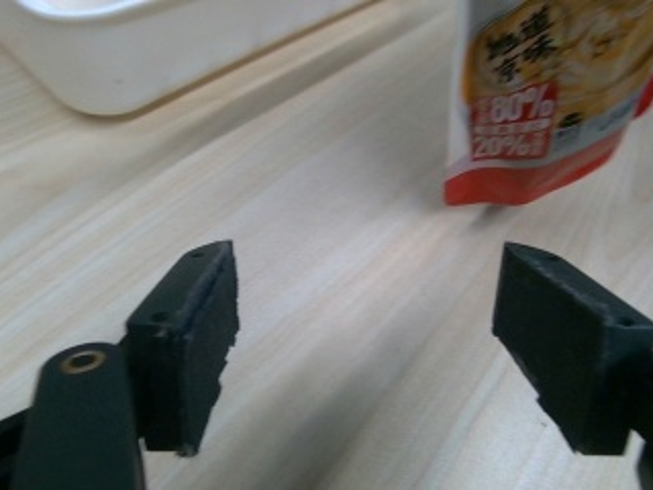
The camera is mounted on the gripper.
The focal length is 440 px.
| the spot at (74, 250) z distance from camera (meters) | 0.150 |
| the spot at (637, 154) z distance from camera (meters) | 0.220 |
| the spot at (107, 80) z distance from camera (meters) | 0.161 |
| the spot at (609, 415) z distance from camera (meters) | 0.071 |
| the spot at (180, 323) z distance from camera (meters) | 0.067 |
| the spot at (243, 260) z distance from camera (meters) | 0.157 |
| the spot at (280, 348) camera depth (meters) | 0.142 |
| distance the spot at (74, 250) to the spot at (107, 80) (meters) | 0.063 |
